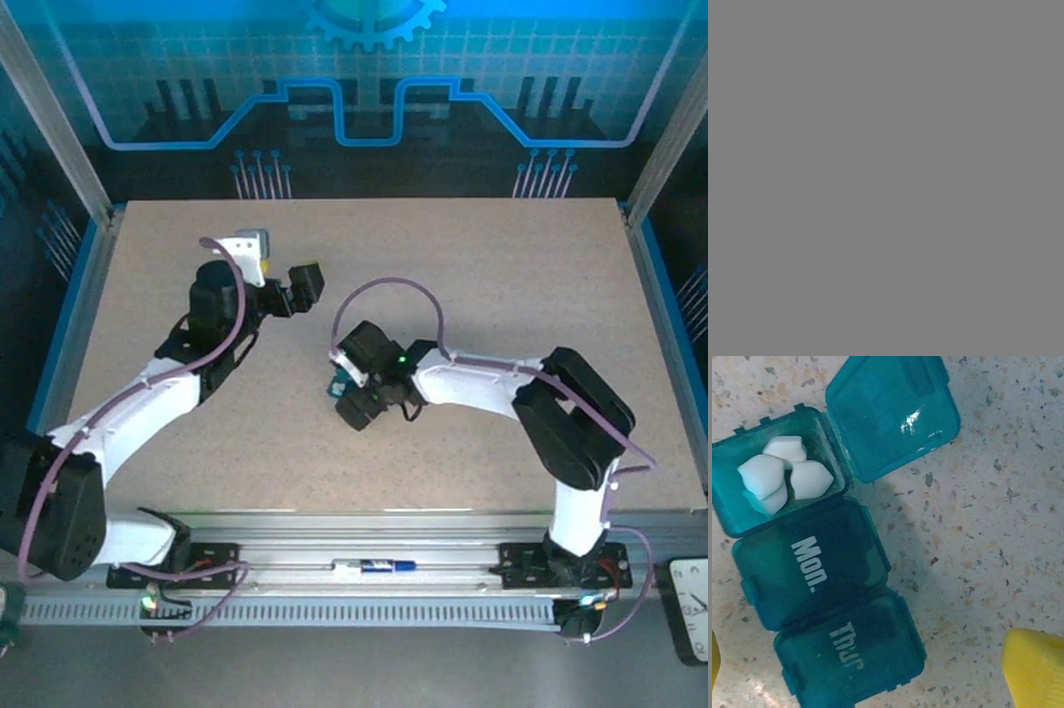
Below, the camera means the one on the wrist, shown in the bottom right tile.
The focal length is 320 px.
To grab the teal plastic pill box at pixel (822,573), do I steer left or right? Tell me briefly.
My answer: left.
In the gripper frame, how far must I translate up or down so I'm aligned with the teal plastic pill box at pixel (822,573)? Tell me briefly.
Approximately 20 mm up.
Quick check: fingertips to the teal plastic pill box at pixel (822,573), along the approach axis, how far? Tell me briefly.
Estimated 8 mm.
